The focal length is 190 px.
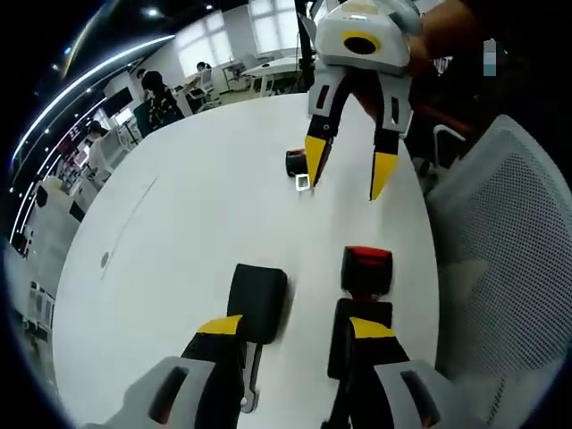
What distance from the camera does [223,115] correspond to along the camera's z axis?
531mm

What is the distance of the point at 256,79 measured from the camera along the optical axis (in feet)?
5.006

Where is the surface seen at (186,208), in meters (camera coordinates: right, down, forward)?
(-0.189, -0.034, 0.291)

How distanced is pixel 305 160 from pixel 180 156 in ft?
1.209

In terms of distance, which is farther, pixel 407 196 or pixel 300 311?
pixel 407 196

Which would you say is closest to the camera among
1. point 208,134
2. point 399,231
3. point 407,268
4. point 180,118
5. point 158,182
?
point 407,268

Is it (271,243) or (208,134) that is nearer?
(271,243)

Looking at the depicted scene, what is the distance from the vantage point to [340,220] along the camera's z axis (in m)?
0.228

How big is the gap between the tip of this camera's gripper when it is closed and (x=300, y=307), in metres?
0.068

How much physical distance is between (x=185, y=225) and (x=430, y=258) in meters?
0.349

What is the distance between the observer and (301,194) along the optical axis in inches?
10.30

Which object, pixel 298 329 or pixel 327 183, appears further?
pixel 327 183

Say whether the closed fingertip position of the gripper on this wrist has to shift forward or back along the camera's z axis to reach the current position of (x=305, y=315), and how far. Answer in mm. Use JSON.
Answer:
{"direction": "forward", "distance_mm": 58}

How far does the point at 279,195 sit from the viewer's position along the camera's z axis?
268 mm

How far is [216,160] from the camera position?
35.6cm

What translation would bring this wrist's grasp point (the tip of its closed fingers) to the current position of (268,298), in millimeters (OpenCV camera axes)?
(-27, 4, 44)

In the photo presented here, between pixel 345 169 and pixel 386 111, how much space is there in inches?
5.89

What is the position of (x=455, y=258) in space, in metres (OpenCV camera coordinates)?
(0.196, 0.037, 0.168)

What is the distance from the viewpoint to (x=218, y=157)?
0.362 metres

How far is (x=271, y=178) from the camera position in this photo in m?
0.291

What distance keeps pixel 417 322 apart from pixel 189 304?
0.261 m

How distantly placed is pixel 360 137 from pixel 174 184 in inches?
15.70

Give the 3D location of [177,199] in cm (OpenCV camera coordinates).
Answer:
(-22.6, -5.5, 31.1)

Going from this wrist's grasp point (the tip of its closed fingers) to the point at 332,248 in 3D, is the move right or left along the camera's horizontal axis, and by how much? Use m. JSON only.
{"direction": "right", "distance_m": 0.039}

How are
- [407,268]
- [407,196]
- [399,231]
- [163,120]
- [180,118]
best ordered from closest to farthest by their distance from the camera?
1. [407,268]
2. [399,231]
3. [407,196]
4. [163,120]
5. [180,118]

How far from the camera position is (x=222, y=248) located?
0.232 metres

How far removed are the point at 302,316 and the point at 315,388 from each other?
0.077 m
